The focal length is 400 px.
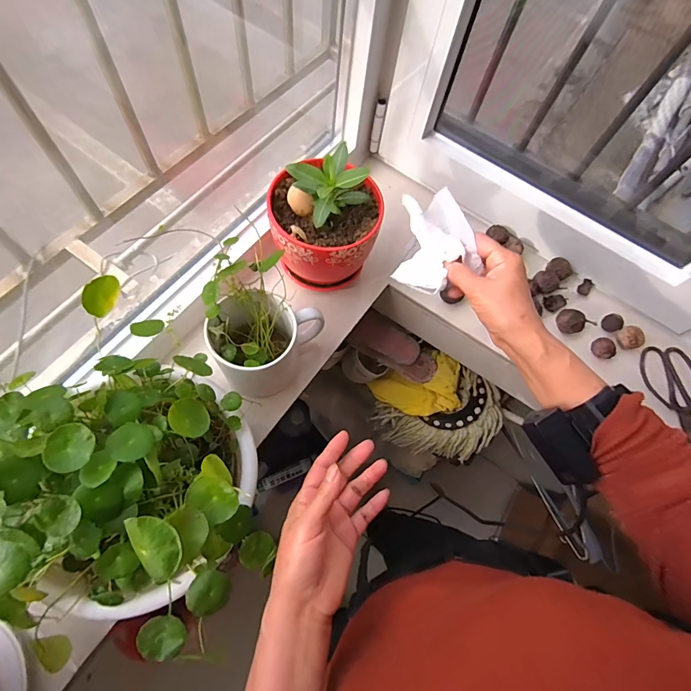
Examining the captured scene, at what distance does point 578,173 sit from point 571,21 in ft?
0.79

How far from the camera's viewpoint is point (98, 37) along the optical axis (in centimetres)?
51.1

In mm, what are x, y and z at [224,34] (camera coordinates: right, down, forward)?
(-211, -541, 688)

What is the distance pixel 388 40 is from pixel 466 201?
10.15 inches

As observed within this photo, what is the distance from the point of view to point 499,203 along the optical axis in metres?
0.63

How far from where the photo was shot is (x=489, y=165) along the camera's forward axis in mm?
609

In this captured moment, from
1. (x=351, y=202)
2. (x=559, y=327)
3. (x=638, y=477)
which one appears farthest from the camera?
(x=559, y=327)

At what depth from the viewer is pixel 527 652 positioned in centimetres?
22.7

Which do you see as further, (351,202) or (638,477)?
(351,202)

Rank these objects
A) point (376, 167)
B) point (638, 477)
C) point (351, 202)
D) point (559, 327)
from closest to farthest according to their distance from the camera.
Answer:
point (638, 477) → point (351, 202) → point (559, 327) → point (376, 167)

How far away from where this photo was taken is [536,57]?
2.286 ft

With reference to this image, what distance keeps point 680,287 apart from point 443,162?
1.275ft

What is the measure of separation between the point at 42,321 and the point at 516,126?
0.91 metres

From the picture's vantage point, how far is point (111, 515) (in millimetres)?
297

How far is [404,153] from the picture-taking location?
66.4 cm

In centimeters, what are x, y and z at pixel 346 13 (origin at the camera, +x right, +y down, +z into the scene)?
(0.1, -42.7, 51.0)

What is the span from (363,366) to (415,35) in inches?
19.82

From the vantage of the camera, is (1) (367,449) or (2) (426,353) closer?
(1) (367,449)

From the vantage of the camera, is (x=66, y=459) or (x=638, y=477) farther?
(x=638, y=477)

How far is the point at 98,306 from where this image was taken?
0.41 metres

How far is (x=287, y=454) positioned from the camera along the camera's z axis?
120.7 centimetres

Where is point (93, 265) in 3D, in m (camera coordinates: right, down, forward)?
(-0.400, -0.127, 0.629)

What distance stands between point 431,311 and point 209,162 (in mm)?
507
